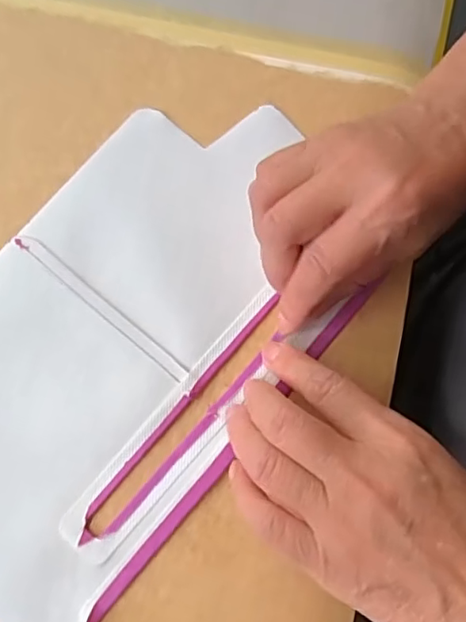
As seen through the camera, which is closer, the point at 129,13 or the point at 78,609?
the point at 78,609

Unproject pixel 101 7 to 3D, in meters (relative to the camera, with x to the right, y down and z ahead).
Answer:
(-0.078, -0.178, 0.331)

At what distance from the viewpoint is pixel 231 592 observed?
0.28 metres

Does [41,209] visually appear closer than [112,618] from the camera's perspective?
No

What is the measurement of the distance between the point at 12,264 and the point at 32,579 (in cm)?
15.7

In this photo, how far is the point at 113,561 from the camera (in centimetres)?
28.1

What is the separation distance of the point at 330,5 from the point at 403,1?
0.04 metres

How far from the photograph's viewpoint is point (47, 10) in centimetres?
33.0

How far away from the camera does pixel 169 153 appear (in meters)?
0.32

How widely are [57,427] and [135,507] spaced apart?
0.183 ft

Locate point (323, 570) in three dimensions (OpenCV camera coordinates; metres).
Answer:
(0.037, 0.107, 0.242)

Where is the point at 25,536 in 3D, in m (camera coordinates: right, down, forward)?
(-0.101, 0.109, 0.281)

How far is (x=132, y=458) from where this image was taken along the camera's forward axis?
11.50 inches

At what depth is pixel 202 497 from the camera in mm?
290

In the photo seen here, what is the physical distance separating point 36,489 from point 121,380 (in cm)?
6.7

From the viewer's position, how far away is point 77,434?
0.29 metres

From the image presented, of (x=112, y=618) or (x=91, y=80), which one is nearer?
(x=112, y=618)

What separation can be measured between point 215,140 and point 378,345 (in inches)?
5.66

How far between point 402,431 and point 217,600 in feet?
0.41

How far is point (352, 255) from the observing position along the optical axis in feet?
0.84

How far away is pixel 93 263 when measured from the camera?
1.001ft
